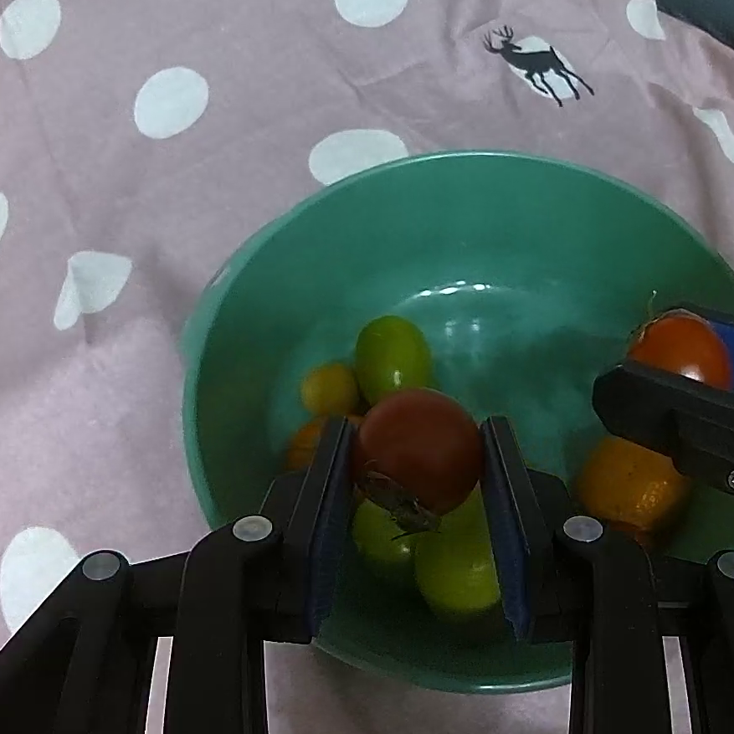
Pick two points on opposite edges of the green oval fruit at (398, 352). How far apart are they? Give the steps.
Real size ≈ 3.3 cm
Edges: (354, 368), (427, 343)
Apparent size = √((427 - 354)² + (368 - 343)²) = 77 px
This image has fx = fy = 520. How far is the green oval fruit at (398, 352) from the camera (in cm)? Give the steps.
Distance from the camera = focal length × real size / apparent size = 520 × 3.3 / 77 = 22.3 cm
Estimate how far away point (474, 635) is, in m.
0.13
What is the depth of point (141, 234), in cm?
30.7
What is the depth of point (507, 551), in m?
0.08
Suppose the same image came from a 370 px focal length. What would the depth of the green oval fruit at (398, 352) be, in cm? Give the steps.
Distance from the camera = focal length × real size / apparent size = 370 × 3.3 / 77 = 15.9 cm
